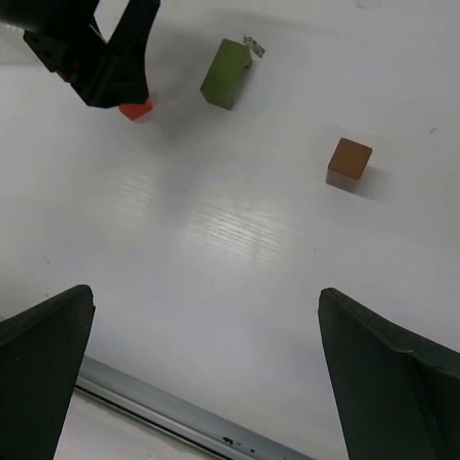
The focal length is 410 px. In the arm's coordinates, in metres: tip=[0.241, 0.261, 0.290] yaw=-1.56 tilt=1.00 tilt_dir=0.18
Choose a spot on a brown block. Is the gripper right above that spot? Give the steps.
Brown block: at (349, 162)
Going straight down, the gripper lands at: (283, 290)
Error right in the picture ≈ 0.065 m
Error up in the picture ≈ 0.111 m
Picture right, in the arm's axes = (cos(yaw), sin(yaw)) = (cos(-1.56), sin(-1.56)) = (0.011, -1.000)
Picture up, in the arm's axes = (-sin(yaw), cos(yaw)) = (1.000, 0.011)
Move = error right * picture right + error up * picture up = 0.065 * (0.011, -1.000) + 0.111 * (1.000, 0.011) = (0.112, -0.064) m
Target = tip + move = (0.241, 0.261) + (0.112, -0.064) = (0.353, 0.197) m
Distance to move = sqrt(0.112^2 + (-0.064)^2) = 0.129 m
Lined up (within 0.02 m)? 0.129 >= 0.02, so no
